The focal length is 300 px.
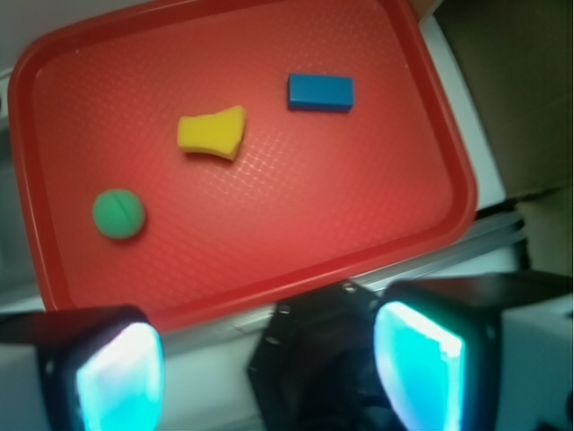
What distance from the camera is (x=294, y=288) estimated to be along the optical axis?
25.6 cm

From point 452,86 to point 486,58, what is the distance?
0.138 ft

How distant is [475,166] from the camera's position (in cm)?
30.3

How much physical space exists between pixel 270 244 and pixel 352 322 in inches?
3.82

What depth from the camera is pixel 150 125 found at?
0.901 feet

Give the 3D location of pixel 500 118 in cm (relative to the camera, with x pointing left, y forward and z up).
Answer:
(-23.7, 28.9, 10.5)

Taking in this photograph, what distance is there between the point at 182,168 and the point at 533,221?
35.5 centimetres

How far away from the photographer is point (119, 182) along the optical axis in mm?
268

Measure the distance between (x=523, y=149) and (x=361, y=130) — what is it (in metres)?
0.16

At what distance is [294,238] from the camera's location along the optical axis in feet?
0.90

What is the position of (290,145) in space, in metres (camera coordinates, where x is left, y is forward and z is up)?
(-0.017, 0.283, 0.072)

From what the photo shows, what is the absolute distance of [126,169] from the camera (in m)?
0.27

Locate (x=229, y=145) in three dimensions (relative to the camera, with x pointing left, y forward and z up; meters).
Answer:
(0.037, 0.249, 0.063)

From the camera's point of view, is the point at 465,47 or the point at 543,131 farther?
the point at 465,47

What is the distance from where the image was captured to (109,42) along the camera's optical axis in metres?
0.28

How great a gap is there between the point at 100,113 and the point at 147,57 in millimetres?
72

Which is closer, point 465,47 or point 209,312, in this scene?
point 209,312

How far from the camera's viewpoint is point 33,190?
0.25m

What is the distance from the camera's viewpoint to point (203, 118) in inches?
9.81

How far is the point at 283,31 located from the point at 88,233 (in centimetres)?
27.3
